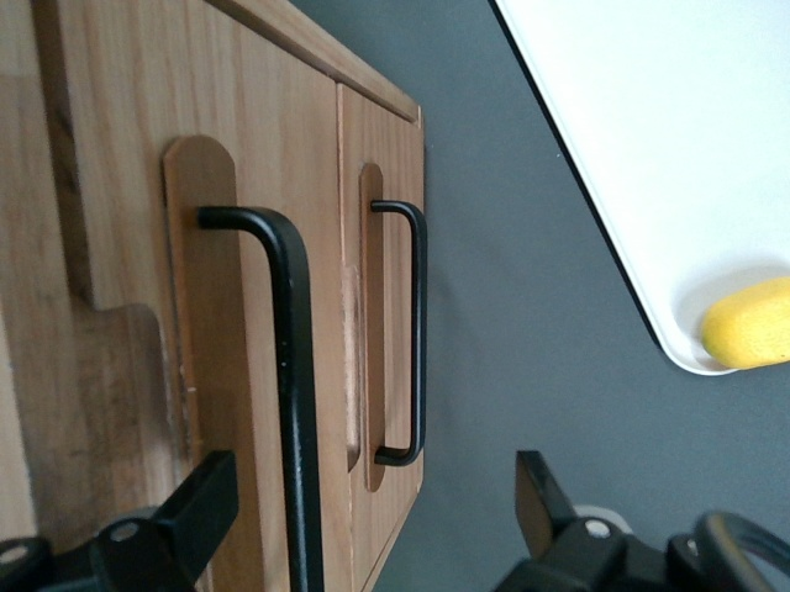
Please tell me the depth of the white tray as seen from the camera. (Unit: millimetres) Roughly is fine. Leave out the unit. 336
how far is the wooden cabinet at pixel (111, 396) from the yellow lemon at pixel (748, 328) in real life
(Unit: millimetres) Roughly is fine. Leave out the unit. 355
